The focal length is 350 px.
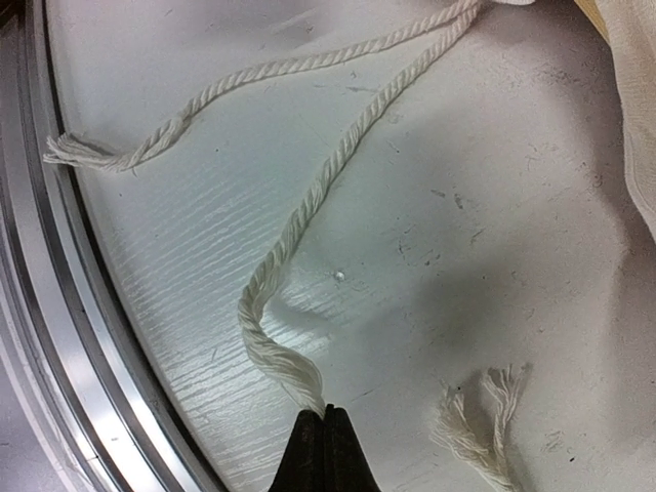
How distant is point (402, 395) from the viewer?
13.0cm

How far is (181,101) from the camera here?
5.72 inches

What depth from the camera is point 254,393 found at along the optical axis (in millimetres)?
134

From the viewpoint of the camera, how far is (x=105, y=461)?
12.6 centimetres

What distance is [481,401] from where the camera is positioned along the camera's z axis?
0.126 m

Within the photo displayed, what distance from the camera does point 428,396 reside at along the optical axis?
129 millimetres

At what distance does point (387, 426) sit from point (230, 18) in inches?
7.93

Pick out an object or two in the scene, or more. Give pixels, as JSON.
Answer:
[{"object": "twisted cotton cord", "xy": [309, 204]}]

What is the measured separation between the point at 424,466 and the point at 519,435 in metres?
0.045

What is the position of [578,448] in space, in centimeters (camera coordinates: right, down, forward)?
(12.5, 9.8, 11.9)

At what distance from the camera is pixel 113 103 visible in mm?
149

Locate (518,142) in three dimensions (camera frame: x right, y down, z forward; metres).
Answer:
(0.086, -0.045, 0.132)

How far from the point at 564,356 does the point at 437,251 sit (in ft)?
0.254

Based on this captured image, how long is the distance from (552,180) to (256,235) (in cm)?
13.0

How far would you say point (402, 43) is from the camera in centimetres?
13.9
